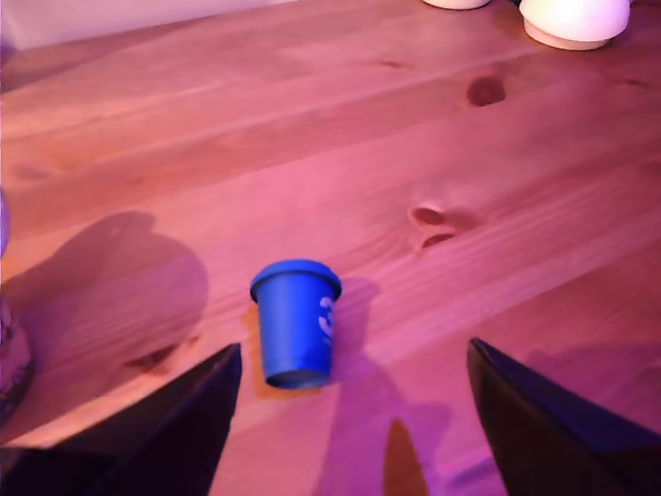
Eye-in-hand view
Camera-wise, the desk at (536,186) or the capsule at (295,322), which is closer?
capsule
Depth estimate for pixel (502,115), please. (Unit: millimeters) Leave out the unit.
313
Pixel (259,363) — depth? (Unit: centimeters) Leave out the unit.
18.9
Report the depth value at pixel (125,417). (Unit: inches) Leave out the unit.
3.6
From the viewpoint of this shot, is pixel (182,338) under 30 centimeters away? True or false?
true
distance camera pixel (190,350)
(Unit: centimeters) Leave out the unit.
19.2
